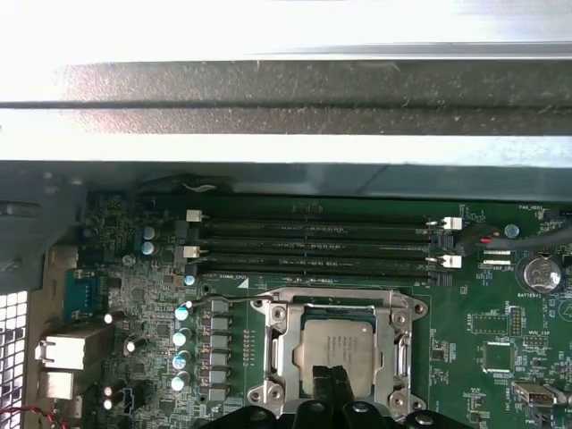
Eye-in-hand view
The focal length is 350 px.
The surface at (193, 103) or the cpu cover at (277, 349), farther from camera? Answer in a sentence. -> Between the surface at (193, 103) and the cpu cover at (277, 349), the greater distance from the camera belongs to the cpu cover at (277, 349).
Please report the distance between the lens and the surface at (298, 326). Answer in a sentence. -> The depth of the surface at (298, 326) is 0.201 m.
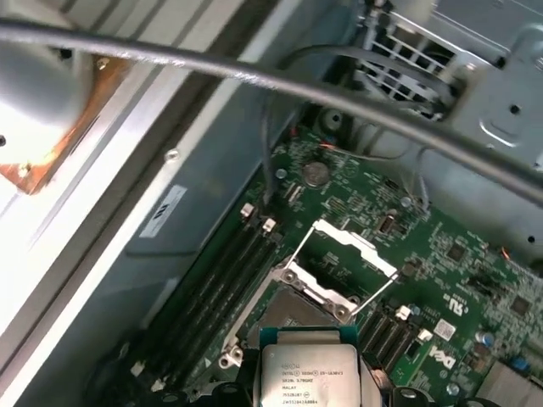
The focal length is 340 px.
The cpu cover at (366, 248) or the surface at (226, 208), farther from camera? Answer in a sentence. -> Between the cpu cover at (366, 248) and the surface at (226, 208), the greater distance from the camera belongs to the surface at (226, 208).
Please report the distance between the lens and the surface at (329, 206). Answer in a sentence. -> The depth of the surface at (329, 206) is 0.268 m.
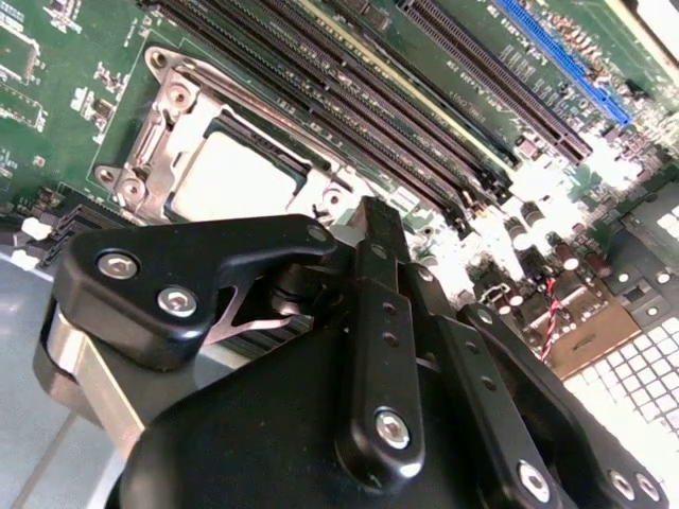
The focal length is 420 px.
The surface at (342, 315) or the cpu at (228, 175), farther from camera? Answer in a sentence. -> Between the surface at (342, 315) and the cpu at (228, 175), the greater distance from the camera belongs to the cpu at (228, 175).
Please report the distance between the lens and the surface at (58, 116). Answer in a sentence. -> The depth of the surface at (58, 116) is 0.162 m.
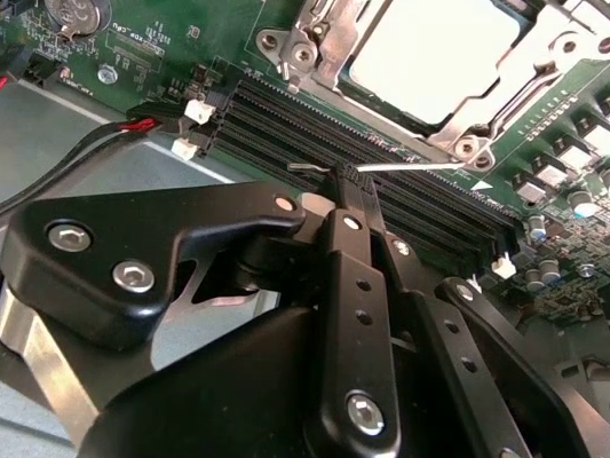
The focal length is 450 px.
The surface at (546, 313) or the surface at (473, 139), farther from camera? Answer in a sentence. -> Between the surface at (546, 313) and the surface at (473, 139), the greater distance from the camera belongs to the surface at (546, 313).
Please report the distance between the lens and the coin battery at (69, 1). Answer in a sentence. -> The depth of the coin battery at (69, 1) is 0.154 m.
